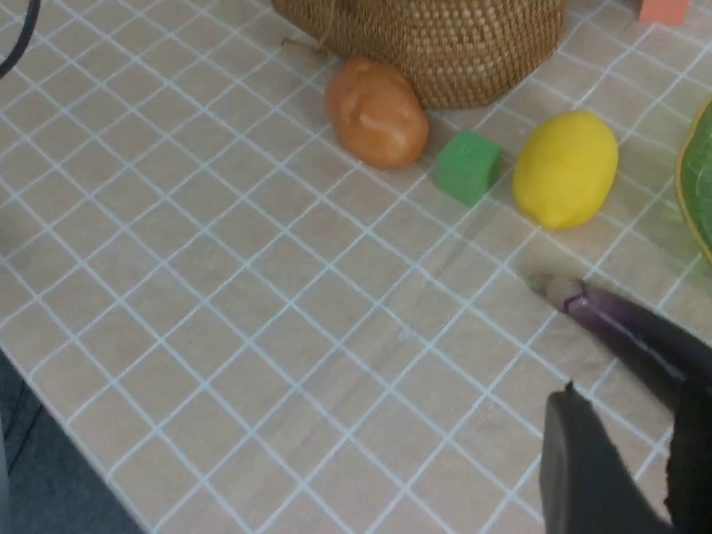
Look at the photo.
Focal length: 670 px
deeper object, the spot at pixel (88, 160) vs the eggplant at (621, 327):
the spot at pixel (88, 160)
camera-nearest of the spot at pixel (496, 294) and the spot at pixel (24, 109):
the spot at pixel (496, 294)
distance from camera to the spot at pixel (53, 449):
1.219 m
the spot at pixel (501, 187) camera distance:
0.511 m
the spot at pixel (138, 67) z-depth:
0.615 m
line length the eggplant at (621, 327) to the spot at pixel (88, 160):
0.429 m
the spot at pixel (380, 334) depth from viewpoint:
0.456 m
